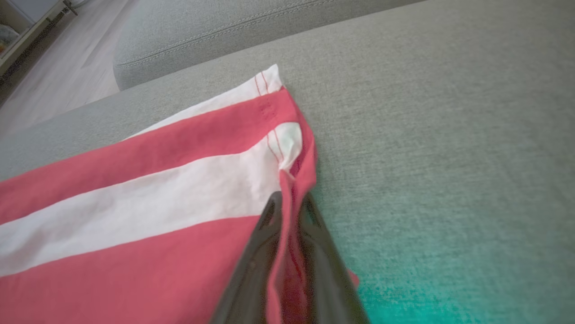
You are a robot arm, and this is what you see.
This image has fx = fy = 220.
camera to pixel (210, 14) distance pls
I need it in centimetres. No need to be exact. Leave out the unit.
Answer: 32
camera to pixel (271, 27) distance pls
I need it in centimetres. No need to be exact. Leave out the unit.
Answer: 31
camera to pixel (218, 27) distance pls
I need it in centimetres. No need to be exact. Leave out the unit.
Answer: 32
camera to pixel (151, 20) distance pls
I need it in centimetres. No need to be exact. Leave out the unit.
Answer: 36
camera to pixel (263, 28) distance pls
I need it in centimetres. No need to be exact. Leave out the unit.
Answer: 31
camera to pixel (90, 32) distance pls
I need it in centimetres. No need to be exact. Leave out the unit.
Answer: 165
